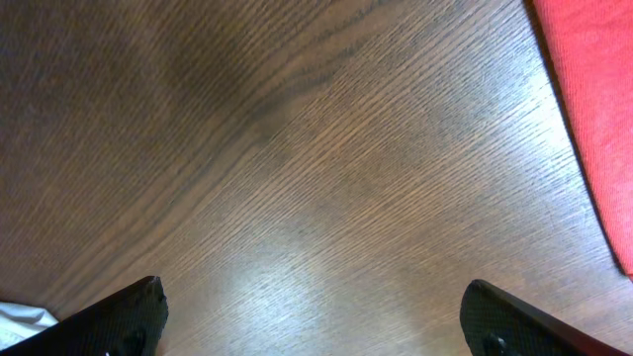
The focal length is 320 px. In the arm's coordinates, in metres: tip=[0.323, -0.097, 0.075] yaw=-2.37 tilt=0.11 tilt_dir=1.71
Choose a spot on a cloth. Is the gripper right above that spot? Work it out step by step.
Cloth: pixel (587, 25)
Where the gripper would land: (325, 163)
Gap right in the image ≈ 0.102 m
Gap up in the image ≈ 0.067 m
Image right, in the arm's axes = (cos(yaw), sin(yaw)) = (cos(-2.37), sin(-2.37)) = (-0.717, -0.697)
Image up, in the arm's axes = (-sin(yaw), cos(yaw)) = (0.697, -0.717)
Move = gap right * image right + gap up * image up = 0.102 * (-0.717, -0.697) + 0.067 * (0.697, -0.717) = (-0.026, -0.119) m
Target = tip + move = (0.323, -0.097) + (-0.026, -0.119) = (0.297, -0.216) m
Distance to move = sqrt((-0.026)^2 + (-0.119)^2) = 0.122 m
Lined up (within 0.02 m)? 0.122 >= 0.02, so no
